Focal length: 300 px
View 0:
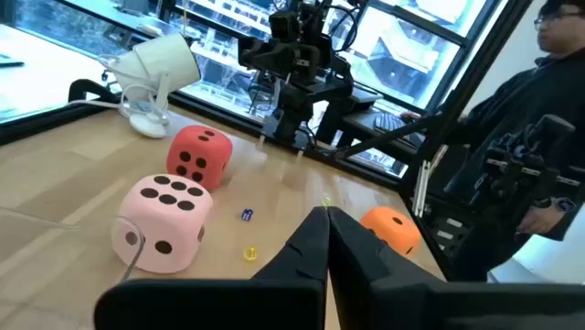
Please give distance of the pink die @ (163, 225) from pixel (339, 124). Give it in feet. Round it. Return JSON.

{"answer_ft": 3}

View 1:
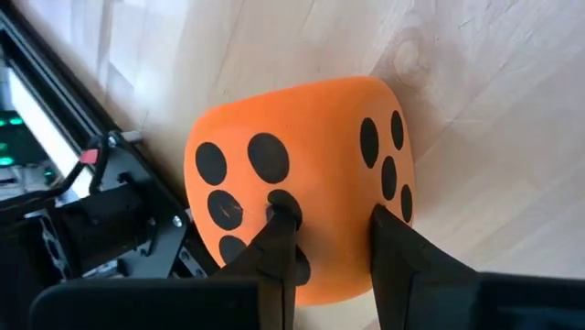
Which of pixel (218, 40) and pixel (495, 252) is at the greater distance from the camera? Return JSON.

{"answer": "pixel (218, 40)"}

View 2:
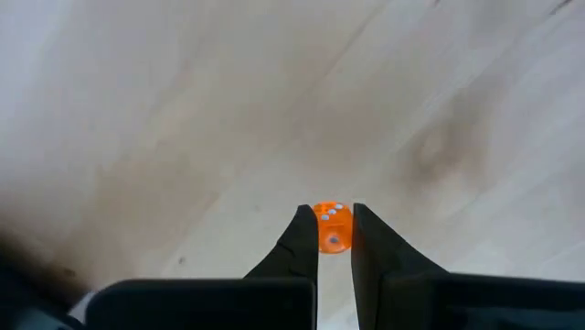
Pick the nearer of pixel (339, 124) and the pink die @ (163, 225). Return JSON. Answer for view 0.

{"answer": "pink die @ (163, 225)"}

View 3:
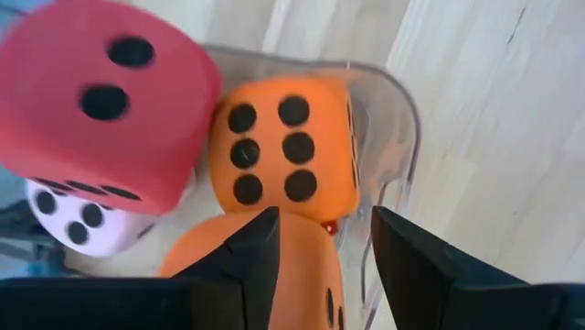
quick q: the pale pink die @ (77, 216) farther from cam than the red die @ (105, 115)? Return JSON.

{"answer": true}

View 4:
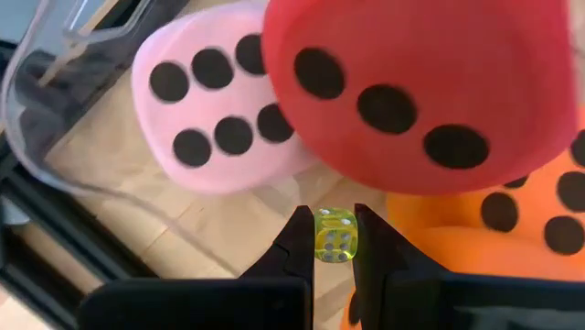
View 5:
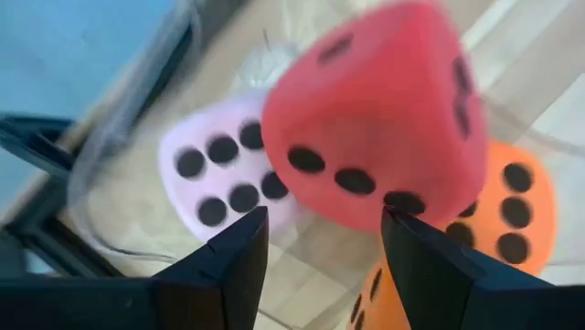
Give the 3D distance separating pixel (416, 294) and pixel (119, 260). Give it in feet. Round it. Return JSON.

{"answer_ft": 1}

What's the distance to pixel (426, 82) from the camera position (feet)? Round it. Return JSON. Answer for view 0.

{"answer_ft": 10}

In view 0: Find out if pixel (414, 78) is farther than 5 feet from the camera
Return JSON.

{"answer": true}

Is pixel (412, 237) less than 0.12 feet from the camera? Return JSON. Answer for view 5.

{"answer": false}

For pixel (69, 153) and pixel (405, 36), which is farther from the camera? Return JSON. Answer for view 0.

{"answer": "pixel (405, 36)"}

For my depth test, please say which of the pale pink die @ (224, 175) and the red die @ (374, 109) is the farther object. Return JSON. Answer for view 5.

{"answer": "pale pink die"}

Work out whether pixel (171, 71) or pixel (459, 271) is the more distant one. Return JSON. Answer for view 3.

{"answer": "pixel (171, 71)"}

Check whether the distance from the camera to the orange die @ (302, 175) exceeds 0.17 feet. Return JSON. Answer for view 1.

{"answer": true}

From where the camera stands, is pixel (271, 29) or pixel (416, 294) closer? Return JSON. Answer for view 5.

{"answer": "pixel (416, 294)"}

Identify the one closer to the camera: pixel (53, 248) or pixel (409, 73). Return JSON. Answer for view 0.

{"answer": "pixel (53, 248)"}

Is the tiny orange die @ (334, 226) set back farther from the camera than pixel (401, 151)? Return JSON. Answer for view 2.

{"answer": false}

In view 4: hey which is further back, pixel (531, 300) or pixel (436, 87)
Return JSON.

{"answer": "pixel (436, 87)"}

